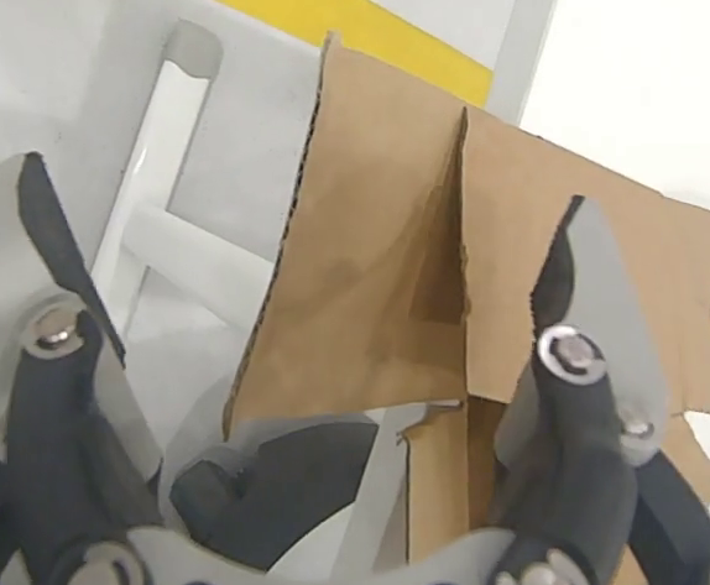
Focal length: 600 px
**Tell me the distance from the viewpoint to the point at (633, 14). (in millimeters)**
181

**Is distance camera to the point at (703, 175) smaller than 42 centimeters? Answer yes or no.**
Yes.

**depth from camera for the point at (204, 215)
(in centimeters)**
75.2

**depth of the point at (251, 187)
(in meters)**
0.782

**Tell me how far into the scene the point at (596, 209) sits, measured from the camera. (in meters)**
0.125

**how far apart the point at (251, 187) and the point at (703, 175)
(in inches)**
24.4

